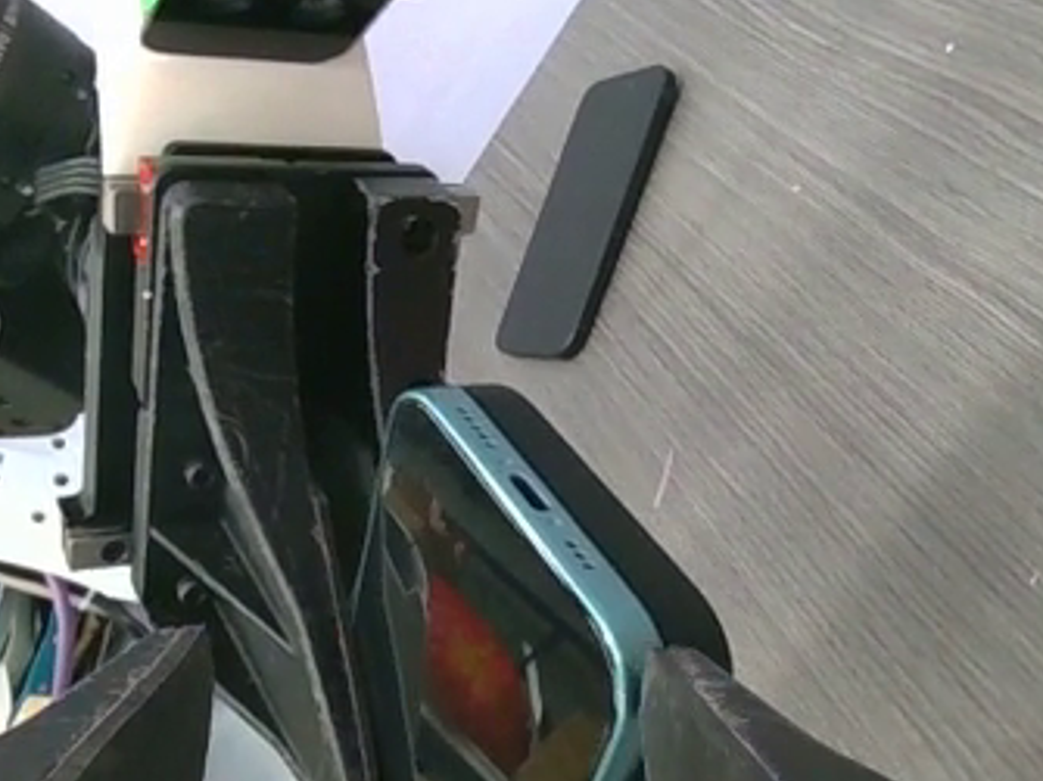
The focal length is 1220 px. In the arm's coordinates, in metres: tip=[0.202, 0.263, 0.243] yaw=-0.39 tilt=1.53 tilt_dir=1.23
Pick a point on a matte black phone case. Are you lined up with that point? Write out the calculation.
Matte black phone case: at (683, 620)
Where the gripper would land if lowered vertically: (585, 727)
Gap right in the image ≈ 0.017 m
Gap up in the image ≈ 0.008 m
Image right, in the arm's axes = (cos(yaw), sin(yaw)) = (cos(-0.39), sin(-0.39)) = (0.925, -0.380)
Image up, in the arm's axes = (-sin(yaw), cos(yaw)) = (0.380, 0.925)
Move = gap right * image right + gap up * image up = 0.017 * (0.925, -0.380) + 0.008 * (0.380, 0.925) = (0.019, 0.001) m
Goal = tip + move = (0.202, 0.263) + (0.019, 0.001) = (0.221, 0.264) m
Distance to move = sqrt(0.019^2 + 0.001^2) = 0.019 m
Lined up (within 0.02 m)? 0.019 < 0.02, so yes
